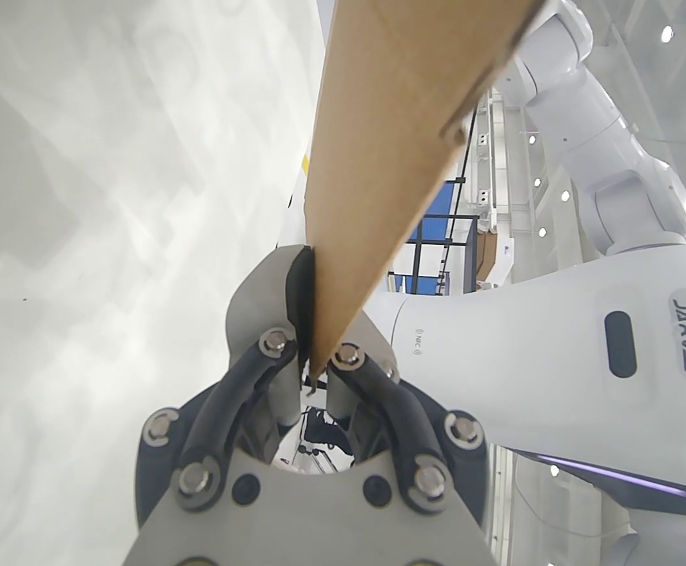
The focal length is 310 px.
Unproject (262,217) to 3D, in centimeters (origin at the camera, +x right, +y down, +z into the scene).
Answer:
(-10.1, -8.3, 38.2)

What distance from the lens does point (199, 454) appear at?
0.198 feet

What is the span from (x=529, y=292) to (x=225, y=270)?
1.267 ft

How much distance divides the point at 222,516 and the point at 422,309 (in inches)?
18.30

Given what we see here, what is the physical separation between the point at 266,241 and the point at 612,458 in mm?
441

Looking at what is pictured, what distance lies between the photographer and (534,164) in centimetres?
483.7

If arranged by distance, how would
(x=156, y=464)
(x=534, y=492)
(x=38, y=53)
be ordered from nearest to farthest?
1. (x=156, y=464)
2. (x=38, y=53)
3. (x=534, y=492)

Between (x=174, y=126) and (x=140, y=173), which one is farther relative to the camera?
(x=174, y=126)

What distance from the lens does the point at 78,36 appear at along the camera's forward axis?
143 mm

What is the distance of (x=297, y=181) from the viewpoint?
48.4 cm

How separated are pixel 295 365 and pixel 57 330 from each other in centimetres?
15.7

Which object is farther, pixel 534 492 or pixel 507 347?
pixel 534 492

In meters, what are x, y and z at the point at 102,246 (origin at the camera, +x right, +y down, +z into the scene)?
(-0.149, -0.022, 0.175)

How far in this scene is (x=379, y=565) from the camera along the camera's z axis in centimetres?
4.9

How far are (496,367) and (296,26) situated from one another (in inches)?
21.02

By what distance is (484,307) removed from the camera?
0.451m

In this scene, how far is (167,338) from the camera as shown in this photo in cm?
24.0

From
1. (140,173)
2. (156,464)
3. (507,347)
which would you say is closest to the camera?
(156,464)

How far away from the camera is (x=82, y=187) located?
6.26 inches

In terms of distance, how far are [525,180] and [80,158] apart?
5.765 meters

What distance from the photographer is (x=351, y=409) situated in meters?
0.087

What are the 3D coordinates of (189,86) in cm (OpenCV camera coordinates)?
(-12.5, -16.1, 23.3)

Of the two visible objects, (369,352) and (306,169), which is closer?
(369,352)
